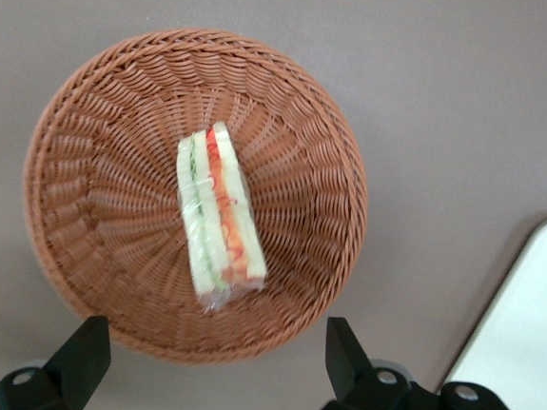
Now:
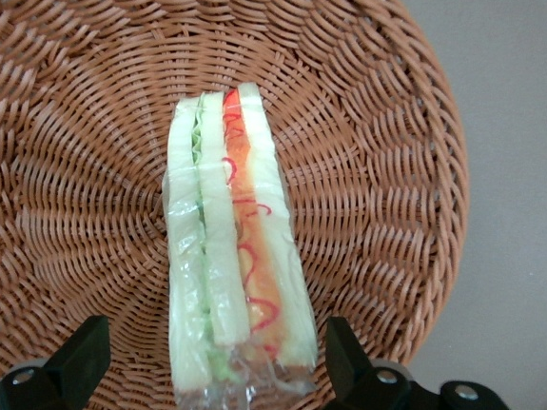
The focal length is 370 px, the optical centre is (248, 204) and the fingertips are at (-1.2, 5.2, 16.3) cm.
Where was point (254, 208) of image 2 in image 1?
[228, 201]
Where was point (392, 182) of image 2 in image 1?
[322, 165]
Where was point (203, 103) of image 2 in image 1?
[194, 140]
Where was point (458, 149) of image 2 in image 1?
[351, 144]
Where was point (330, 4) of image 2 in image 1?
[255, 70]
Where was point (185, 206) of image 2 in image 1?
[191, 207]
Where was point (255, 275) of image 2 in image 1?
[230, 237]
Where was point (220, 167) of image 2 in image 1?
[207, 181]
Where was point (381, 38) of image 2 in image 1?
[289, 85]
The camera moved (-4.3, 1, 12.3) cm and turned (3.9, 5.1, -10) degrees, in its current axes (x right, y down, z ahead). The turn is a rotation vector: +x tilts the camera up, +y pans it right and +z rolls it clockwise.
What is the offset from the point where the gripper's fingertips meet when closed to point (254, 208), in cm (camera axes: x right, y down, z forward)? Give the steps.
Match in image 1: (228, 201)
Lens distortion: small
Without the rotation = (228, 201) rotated by (-3.9, -5.1, 10) degrees = (193, 220)
Shift in x = 193 − 254 = -61 px
Pixels from centre = 193 − 248 = -55 px
Depth = (focal length × move right − pixels from centre × move ahead) ÷ shift = (370 × (-4.3) − (-55) × 12.3) ÷ (-61) = (-1591 − (-676.5)) ÷ (-61) = -914.5 ÷ (-61) = 15.0 cm
Right of the camera = (x − centre x) × depth ÷ focal length = (254 − 248) × 15.0 ÷ 370 = 0.2 cm
Down from the camera = (y − centre y) × depth ÷ focal length = (208 − 204) × 15.0 ÷ 370 = 0.2 cm
From the fingertips = (right, down, depth) − fingertips = (0.2, 0.2, 15.0) − (-1.2, 5.2, 16.3) = (1.4, -5.0, -1.3) cm
Between the fingers? no
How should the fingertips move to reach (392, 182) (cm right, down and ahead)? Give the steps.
Match in image 1: (322, 165)
Lens distortion: small
Without the rotation = (322, 165) rotated by (-3.9, -5.1, 10) degrees = (292, 201)
Shift in x = 292 − 392 = -100 px
Pixels from centre = 292 − 248 = 44 px
Depth = (focal length × move right − pixels from centre × move ahead) ÷ shift = (370 × (-4.3) − 44 × 12.3) ÷ (-100) = (-1591 − 541.2) ÷ (-100) = -2132.2 ÷ (-100) = 21.3 cm
Right of the camera = (x − centre x) × depth ÷ focal length = (392 − 248) × 21.3 ÷ 370 = 8.3 cm
Down from the camera = (y − centre y) × depth ÷ focal length = (182 − 204) × 21.3 ÷ 370 = -1.3 cm
From the fingertips = (right, down, depth) − fingertips = (8.3, -1.3, 21.3) − (-1.2, 5.2, 16.3) = (9.5, -6.5, 5.0) cm
Between the fingers? no
